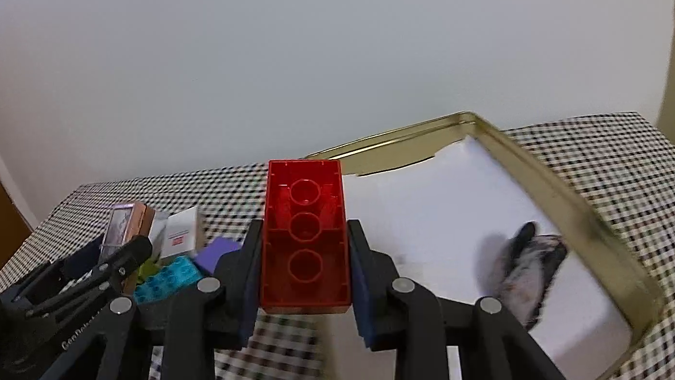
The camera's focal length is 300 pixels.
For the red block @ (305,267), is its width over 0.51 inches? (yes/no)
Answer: Yes.
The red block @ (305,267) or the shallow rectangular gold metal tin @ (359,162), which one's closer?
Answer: The red block.
